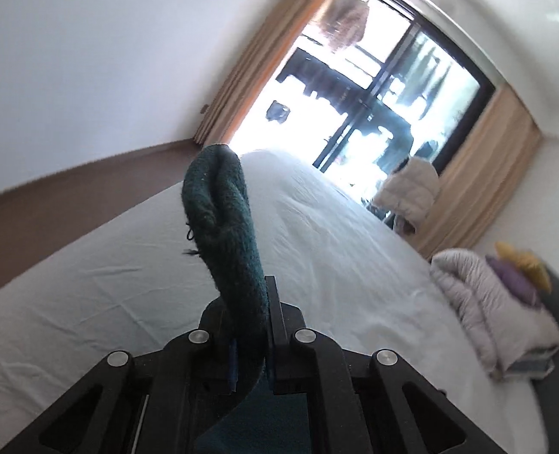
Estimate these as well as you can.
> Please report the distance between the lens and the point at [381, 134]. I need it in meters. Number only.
2.63
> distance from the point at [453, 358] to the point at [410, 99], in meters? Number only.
2.63
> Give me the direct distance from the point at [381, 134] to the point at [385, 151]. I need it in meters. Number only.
0.20
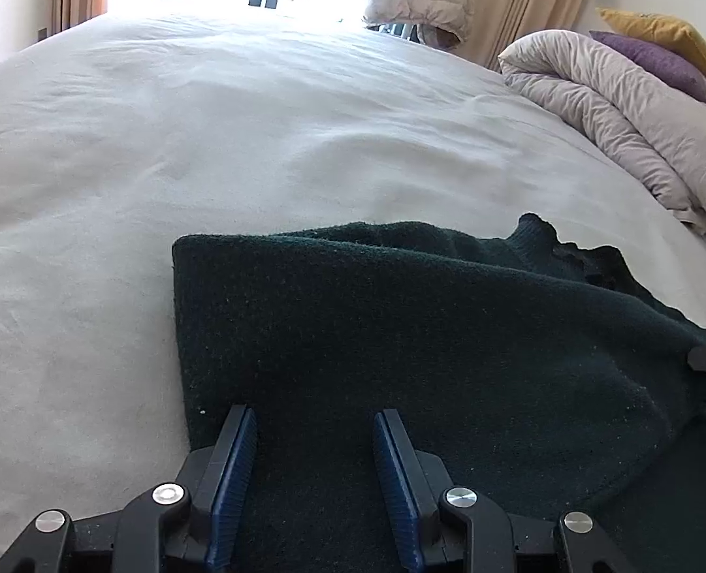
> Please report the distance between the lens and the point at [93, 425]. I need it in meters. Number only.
0.10
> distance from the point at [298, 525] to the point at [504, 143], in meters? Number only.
0.51
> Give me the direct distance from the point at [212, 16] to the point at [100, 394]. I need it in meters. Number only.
0.90
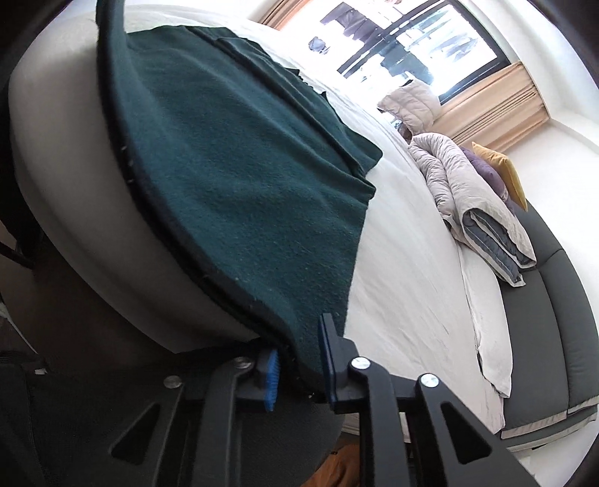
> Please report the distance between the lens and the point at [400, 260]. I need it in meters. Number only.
0.34
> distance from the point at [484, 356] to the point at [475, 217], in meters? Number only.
0.59
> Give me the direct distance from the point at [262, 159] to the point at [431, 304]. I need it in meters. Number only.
0.37
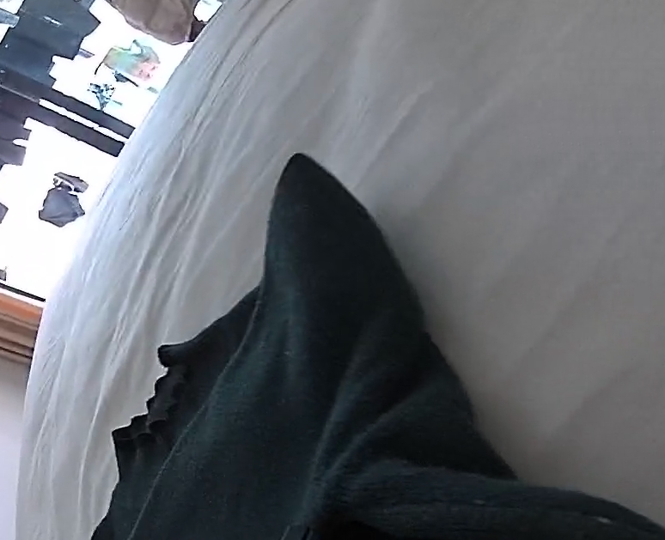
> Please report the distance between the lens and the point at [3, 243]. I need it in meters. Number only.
3.35
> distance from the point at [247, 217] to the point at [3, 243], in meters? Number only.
3.79
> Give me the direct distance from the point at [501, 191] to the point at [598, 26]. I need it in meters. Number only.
0.10
